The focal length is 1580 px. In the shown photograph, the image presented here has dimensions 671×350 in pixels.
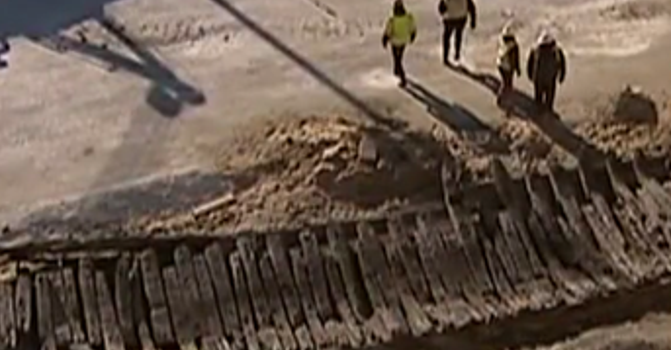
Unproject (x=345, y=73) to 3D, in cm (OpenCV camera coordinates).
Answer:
(13, -135, 2099)

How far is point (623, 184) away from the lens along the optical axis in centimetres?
1934

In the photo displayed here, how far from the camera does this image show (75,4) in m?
22.9

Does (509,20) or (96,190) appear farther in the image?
(509,20)

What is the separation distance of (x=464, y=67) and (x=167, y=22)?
14.2 ft

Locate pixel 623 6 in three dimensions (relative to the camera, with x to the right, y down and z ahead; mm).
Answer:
(4167, -2439, 22829)

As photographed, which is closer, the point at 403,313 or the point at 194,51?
the point at 403,313

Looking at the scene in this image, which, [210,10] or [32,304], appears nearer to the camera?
[32,304]

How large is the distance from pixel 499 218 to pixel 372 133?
6.23 ft

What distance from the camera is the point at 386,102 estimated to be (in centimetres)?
2028

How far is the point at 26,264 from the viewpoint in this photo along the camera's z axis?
17.8 metres

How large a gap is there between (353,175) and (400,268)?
1.29 meters

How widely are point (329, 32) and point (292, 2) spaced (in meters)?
1.11

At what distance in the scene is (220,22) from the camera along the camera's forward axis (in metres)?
22.4

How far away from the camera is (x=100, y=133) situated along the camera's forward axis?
19.8 meters

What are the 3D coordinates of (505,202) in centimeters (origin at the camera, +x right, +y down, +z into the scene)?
(205, 33, 1898)

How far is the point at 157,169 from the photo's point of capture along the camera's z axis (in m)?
19.0

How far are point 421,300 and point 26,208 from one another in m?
4.69

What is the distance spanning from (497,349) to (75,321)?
4.68m

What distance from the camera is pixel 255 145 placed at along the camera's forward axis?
1936 centimetres

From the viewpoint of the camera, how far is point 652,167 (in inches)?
767
